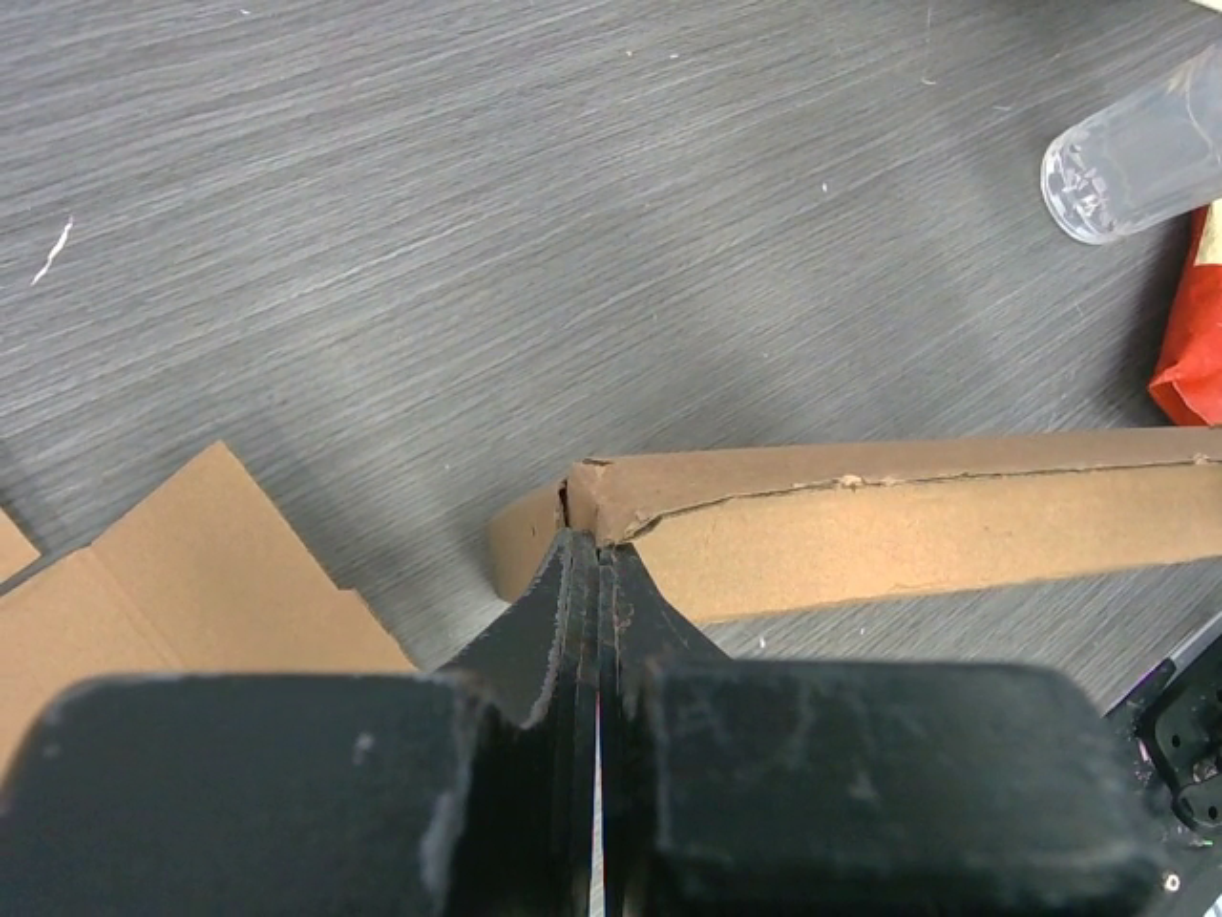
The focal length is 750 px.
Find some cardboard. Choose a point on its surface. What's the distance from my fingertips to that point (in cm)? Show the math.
Where the fingertips would meet: pixel (595, 554), depth ~ 14.9 cm
Cardboard: pixel (745, 533), depth ~ 15.9 cm
Ahead = object depth - fingertip depth = 15.9 - 14.9 = 1.0 cm
Right of the fingertips ~ 3.2 cm
Down from the fingertips ~ -0.3 cm
Total distance = sqrt(ahead**2 + right**2 + down**2) = sqrt(1.0**2 + 3.2**2 + (-0.3)**2) = 3.4 cm
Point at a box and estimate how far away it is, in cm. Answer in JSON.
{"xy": [201, 581], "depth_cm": 22.9}
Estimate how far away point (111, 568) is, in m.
0.231
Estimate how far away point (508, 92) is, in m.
0.305
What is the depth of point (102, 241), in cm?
25.0
